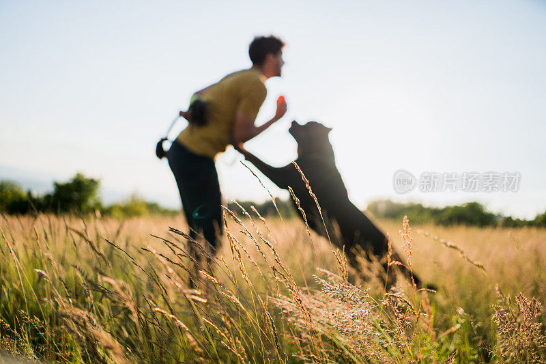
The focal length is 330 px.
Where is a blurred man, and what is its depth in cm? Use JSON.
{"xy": [218, 132], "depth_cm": 212.8}
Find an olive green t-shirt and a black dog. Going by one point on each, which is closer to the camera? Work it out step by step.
Olive green t-shirt: at (224, 111), depth ≈ 212.2 cm
Black dog: at (325, 193), depth ≈ 192.6 cm
Comparison: 192.6 < 212.2
Closer: black dog
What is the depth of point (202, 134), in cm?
211.6
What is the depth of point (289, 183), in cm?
187.6
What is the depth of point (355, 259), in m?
1.961
